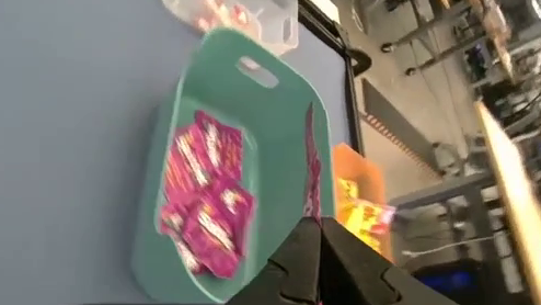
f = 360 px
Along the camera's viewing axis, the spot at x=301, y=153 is 45.3 cm out.
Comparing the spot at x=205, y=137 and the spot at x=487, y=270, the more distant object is the spot at x=487, y=270.
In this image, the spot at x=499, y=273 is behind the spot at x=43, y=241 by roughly 180.4 cm.
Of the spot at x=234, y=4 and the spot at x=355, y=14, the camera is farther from the spot at x=355, y=14.
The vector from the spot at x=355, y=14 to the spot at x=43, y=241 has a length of 361.4 cm.
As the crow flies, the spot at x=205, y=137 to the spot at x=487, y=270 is 236.8 cm.
